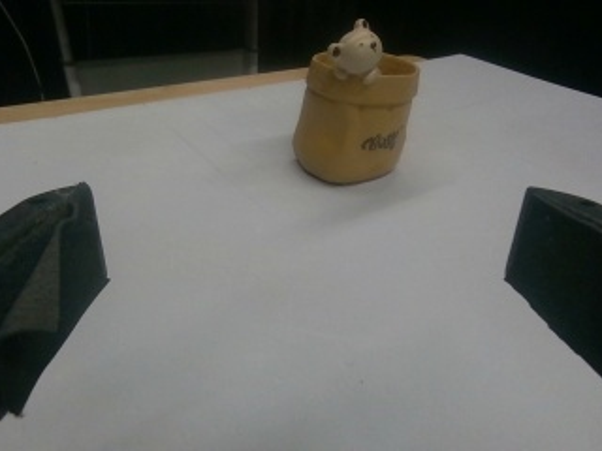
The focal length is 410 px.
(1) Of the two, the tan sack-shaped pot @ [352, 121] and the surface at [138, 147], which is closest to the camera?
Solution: Closer: the tan sack-shaped pot @ [352, 121]
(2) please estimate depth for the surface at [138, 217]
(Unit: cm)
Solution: 24.6 cm or so.
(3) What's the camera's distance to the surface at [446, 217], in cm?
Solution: The surface at [446, 217] sits about 27.9 cm away.
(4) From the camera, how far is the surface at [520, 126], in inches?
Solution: 16.9 in.
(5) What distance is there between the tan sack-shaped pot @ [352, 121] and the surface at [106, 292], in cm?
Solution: I'd say 18.0 cm.
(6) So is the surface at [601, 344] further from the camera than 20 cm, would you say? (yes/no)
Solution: no
